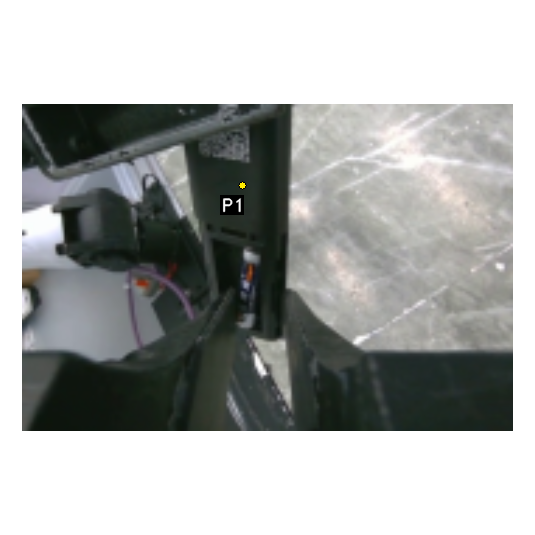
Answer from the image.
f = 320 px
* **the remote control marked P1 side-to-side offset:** left 0.2 inches
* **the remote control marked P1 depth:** 4.2 inches
